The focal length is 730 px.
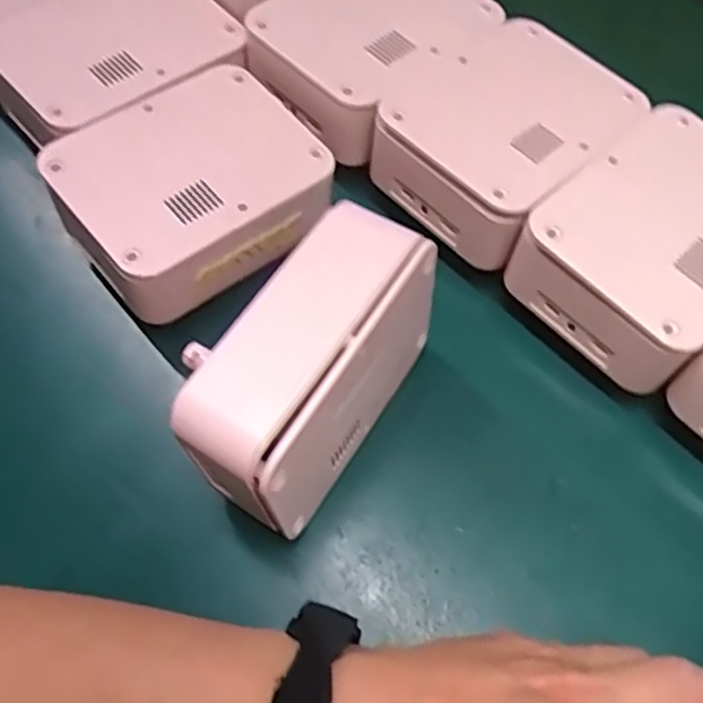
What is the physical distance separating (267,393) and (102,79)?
0.209m

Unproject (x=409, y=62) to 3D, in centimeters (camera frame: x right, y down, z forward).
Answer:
(3.1, -15.4, 40.4)

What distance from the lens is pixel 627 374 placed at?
0.350m

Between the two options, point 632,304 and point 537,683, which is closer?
point 537,683

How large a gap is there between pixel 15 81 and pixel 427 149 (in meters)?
0.235

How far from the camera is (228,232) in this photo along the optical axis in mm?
369

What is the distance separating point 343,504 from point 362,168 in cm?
19.0

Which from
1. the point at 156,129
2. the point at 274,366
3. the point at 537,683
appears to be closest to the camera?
the point at 537,683

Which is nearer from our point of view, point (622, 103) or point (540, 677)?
point (540, 677)

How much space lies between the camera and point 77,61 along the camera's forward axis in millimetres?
430

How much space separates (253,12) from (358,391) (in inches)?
9.26

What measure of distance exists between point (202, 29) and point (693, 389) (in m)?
0.327

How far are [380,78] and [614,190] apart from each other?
13.3cm

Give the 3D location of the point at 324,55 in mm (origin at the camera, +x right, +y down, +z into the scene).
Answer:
(-14, -156, 399)

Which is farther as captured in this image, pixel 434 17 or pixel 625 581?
pixel 434 17

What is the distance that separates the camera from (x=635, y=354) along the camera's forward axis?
338 mm

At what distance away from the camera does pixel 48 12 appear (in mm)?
439

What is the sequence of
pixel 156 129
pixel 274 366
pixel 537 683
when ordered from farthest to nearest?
pixel 156 129 > pixel 274 366 > pixel 537 683

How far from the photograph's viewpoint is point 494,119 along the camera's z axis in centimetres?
38.3

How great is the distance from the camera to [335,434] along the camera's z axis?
315 millimetres

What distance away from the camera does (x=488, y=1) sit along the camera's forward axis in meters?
0.435

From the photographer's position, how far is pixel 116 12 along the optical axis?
0.443 meters

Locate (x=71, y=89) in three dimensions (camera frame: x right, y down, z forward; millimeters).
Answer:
(-159, -148, 426)
